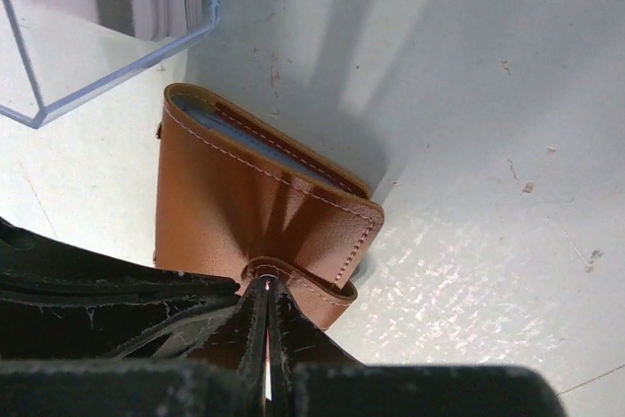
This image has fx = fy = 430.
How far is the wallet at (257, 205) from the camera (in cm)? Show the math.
Real size ≈ 7.7 cm
Edges: (158, 169), (368, 247)
Size in the image = √((368 - 158)² + (247 - 169)²) = 224 px
Distance from the camera = focal length · real size / size in the image = 430 · 7.7 / 224 = 14.8 cm
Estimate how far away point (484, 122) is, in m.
0.103
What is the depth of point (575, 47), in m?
0.086
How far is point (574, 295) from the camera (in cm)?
11.8
